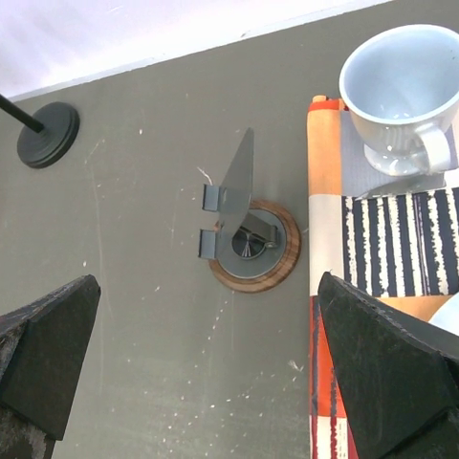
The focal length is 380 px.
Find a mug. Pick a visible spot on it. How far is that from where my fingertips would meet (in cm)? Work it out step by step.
Where the fingertips would meet: pixel (208, 283), depth ≈ 14.9 cm
Mug: pixel (405, 78), depth ≈ 30.4 cm
Forward = object depth - fingertip depth = 30.4 - 14.9 = 15.5 cm
Right of the fingertips ≈ 15.8 cm
Down from the fingertips ≈ -14.6 cm
Straight-line distance = √(forward² + right² + down²) = √(15.5² + 15.8² + (-14.6)²) = 26.5 cm
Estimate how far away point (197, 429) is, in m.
0.325
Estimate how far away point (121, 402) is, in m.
0.364
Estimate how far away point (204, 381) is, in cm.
33.9
